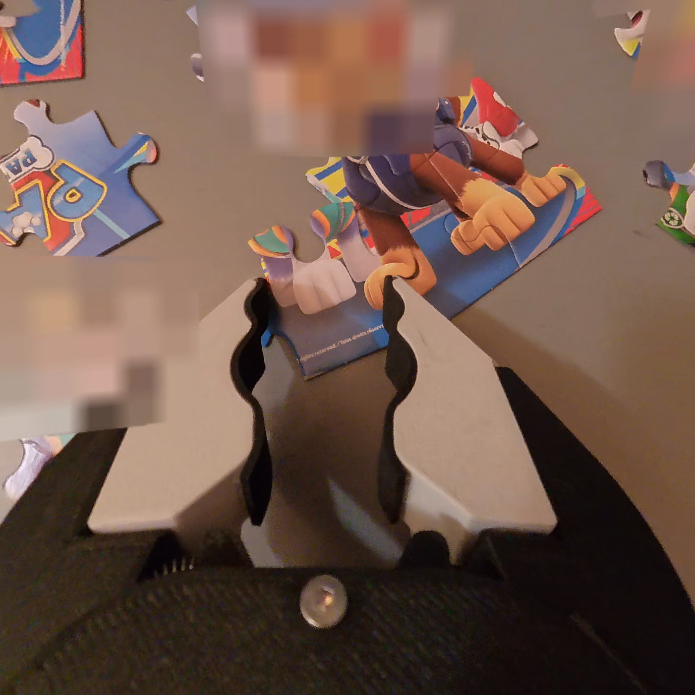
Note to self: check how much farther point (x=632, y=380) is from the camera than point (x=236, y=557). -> 97 millimeters
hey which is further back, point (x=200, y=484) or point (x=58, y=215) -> point (x=58, y=215)
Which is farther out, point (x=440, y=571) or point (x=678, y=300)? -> point (x=678, y=300)
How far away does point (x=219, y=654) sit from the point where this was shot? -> 47 millimeters
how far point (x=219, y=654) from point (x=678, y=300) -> 192 millimeters
